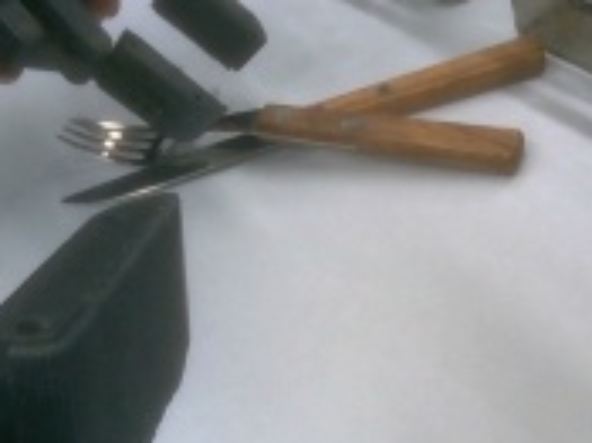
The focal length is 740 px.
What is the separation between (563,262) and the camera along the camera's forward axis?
8.49 inches

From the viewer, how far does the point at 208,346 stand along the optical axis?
24.3 cm

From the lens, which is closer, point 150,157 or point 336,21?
point 150,157

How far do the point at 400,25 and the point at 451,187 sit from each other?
0.105 m

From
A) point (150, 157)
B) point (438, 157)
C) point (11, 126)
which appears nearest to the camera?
point (438, 157)

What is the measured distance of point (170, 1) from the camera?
283mm

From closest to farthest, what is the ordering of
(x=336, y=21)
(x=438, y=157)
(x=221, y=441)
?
(x=221, y=441)
(x=438, y=157)
(x=336, y=21)

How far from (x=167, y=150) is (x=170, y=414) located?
4.84 inches

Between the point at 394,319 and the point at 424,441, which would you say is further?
the point at 394,319

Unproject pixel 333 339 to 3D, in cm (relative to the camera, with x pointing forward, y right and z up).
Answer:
(22.7, 1.2, -3.6)

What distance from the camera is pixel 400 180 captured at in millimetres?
261

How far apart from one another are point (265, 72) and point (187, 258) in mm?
104

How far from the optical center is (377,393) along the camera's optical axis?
0.689 ft

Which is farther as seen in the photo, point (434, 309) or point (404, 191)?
point (404, 191)

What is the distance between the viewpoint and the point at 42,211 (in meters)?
0.320

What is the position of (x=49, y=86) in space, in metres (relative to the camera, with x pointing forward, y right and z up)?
(0.387, -0.126, 0.070)

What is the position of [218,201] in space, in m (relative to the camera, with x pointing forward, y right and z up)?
(0.287, -0.029, 0.008)

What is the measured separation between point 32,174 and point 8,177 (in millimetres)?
12

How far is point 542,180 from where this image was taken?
238 millimetres

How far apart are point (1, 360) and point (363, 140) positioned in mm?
204

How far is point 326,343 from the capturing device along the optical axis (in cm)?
22.7

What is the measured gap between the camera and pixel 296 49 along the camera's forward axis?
0.338 m

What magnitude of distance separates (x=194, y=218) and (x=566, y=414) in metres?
0.156
